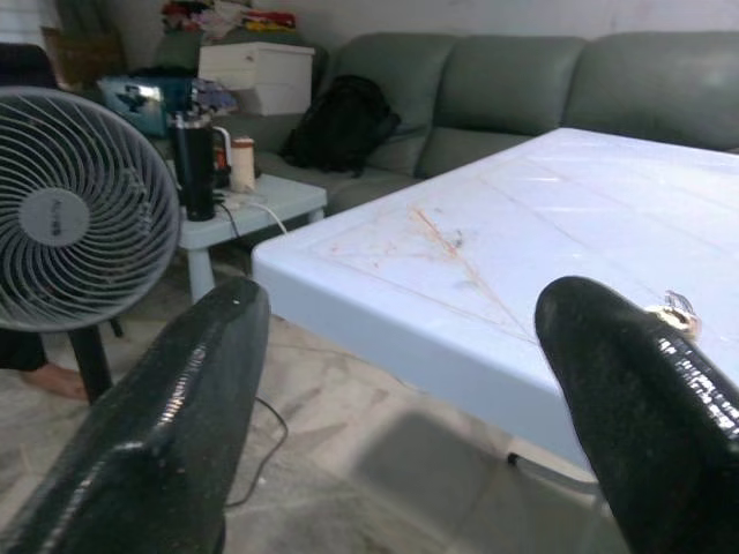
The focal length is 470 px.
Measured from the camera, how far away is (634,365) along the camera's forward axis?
0.226 ft

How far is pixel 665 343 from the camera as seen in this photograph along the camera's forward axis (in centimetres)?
6.9

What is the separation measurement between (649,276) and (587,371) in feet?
1.035

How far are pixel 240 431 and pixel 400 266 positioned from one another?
266mm

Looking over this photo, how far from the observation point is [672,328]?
0.072 meters

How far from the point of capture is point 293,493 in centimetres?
98.4

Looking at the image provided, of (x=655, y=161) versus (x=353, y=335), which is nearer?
(x=353, y=335)

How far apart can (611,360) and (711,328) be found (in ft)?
0.873

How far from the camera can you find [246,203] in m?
1.272

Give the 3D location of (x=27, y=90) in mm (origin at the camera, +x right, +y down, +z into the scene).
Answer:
(-337, -180, 466)

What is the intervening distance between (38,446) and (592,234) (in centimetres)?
123.1

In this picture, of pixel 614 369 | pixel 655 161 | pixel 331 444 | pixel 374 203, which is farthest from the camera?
pixel 331 444

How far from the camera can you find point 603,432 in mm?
77

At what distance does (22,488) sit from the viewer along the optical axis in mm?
974

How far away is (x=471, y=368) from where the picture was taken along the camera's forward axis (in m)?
0.253

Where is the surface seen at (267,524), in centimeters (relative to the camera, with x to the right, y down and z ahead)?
(-19.8, 49.3, 92.0)

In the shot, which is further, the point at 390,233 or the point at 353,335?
the point at 390,233

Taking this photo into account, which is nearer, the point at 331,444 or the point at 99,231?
the point at 99,231

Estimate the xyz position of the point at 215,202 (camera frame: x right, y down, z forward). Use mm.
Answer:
(-387, -177, 1192)

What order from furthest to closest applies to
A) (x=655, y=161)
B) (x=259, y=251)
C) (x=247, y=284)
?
(x=655, y=161), (x=259, y=251), (x=247, y=284)

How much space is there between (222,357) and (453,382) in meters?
0.208

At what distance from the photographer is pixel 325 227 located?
0.404 m

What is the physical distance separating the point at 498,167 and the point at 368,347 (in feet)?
1.394
